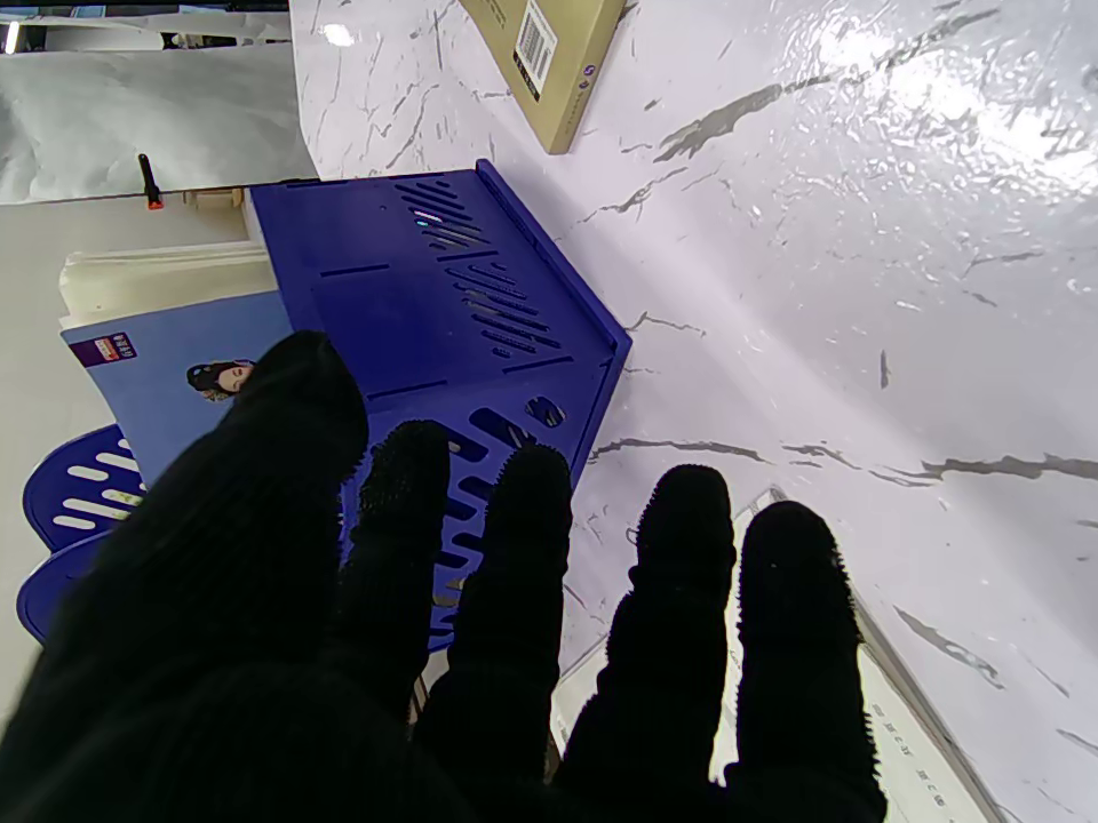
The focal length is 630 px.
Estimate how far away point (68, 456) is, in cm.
39.6
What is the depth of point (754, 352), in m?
0.19
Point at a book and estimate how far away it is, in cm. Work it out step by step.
Pixel: (173, 324)
Edges: (91, 380), (272, 276)
Apparent size = sqrt((272 - 91)**2 + (380 - 276)**2) = 209 px
Actual size ~ 9.7 cm
Depth = focal length * actual size / apparent size = 630 * 9.7 / 209 = 29.2 cm
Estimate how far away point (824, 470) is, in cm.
17.9
